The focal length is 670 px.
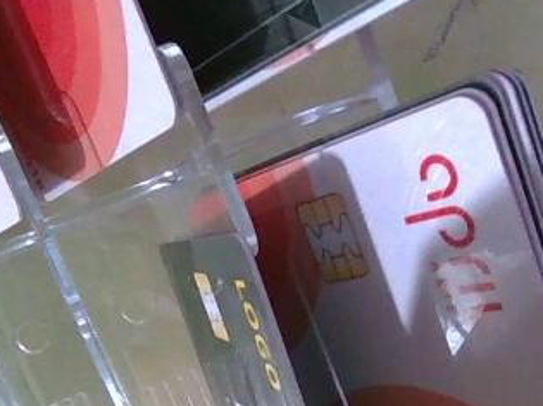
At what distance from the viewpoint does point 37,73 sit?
105mm

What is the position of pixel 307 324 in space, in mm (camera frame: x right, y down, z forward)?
(5, 18, 96)

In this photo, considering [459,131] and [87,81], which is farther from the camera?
[87,81]

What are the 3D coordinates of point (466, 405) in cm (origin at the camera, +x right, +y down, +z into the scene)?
(2.4, 2.5, 7.8)

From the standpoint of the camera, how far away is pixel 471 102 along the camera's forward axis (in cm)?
6.7

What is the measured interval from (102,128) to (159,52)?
0.02 meters

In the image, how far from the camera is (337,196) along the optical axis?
0.275ft

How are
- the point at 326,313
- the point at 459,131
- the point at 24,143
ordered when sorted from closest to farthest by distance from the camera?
the point at 459,131 → the point at 326,313 → the point at 24,143

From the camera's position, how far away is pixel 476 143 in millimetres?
68

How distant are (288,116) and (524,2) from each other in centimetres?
7.5

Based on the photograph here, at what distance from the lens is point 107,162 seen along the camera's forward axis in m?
0.10

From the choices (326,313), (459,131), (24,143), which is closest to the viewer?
(459,131)

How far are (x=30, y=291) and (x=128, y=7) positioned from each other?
3.67 inches

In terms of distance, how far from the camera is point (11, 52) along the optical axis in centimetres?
10.8

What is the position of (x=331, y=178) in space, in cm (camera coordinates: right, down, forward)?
(0.8, -0.3, 8.4)

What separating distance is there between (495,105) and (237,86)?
0.127 ft

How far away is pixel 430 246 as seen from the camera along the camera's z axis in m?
0.07

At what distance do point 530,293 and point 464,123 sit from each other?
19 mm

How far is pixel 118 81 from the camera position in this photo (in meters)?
0.09

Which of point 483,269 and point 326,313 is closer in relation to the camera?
point 483,269

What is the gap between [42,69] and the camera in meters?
0.10
